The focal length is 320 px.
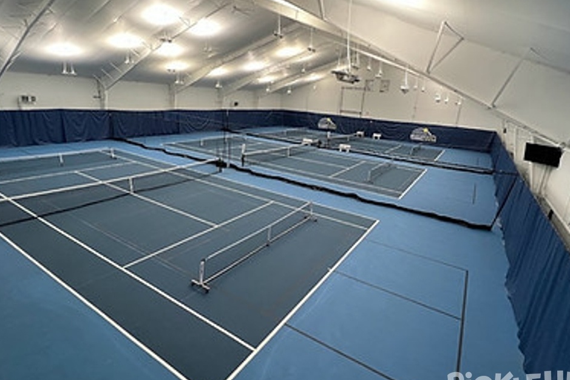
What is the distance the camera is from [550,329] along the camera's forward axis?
467 cm

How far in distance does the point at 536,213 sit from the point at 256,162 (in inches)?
572

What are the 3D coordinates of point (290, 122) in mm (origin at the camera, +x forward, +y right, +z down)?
(41899, 819, -9079)

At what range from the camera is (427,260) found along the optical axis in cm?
882

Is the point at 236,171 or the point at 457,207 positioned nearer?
the point at 457,207

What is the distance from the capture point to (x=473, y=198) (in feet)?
48.6

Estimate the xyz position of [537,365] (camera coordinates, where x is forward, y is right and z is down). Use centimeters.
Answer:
(486, 397, 275)

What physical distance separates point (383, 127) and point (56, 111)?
95.2 ft

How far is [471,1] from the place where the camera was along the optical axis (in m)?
4.53

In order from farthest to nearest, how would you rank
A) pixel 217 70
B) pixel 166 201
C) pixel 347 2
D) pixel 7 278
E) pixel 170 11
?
pixel 217 70
pixel 170 11
pixel 166 201
pixel 347 2
pixel 7 278

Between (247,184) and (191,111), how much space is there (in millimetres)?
18347

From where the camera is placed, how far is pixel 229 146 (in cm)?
2402

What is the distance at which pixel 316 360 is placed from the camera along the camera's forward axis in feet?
17.5

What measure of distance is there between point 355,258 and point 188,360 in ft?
16.3

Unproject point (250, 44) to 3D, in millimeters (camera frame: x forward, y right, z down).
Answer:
(23136, -2501, -10791)

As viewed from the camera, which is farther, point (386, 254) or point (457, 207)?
point (457, 207)

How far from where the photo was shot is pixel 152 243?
8919mm

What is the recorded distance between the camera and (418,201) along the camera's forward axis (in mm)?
13898

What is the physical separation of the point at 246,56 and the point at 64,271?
21924 mm

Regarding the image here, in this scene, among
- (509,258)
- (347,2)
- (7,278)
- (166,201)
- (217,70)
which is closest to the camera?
(7,278)

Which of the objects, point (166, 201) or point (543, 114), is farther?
point (166, 201)

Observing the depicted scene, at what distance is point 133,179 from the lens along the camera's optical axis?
47.9ft

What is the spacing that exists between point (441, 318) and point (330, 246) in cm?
349
